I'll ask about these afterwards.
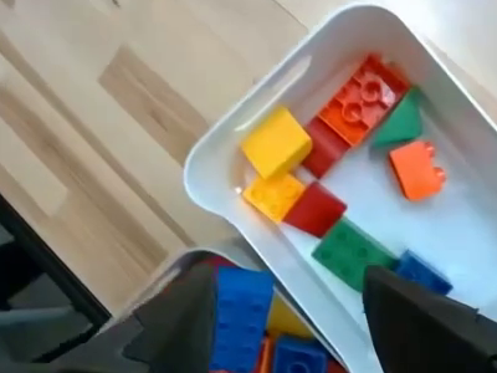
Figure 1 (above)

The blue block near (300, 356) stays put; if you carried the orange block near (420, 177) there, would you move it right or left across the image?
left
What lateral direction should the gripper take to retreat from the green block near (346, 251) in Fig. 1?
left
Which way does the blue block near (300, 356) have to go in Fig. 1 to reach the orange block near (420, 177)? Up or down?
up
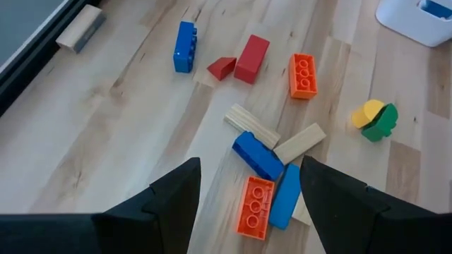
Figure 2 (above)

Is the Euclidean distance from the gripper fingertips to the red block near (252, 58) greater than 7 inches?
yes
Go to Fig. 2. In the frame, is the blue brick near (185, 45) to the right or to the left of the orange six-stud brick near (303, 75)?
left
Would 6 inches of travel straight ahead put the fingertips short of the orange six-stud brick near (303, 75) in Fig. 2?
yes
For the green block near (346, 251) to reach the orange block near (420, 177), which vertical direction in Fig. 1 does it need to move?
up
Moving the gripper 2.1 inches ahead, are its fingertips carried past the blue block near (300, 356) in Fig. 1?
no
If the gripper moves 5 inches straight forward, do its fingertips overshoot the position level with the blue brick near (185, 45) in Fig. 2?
no
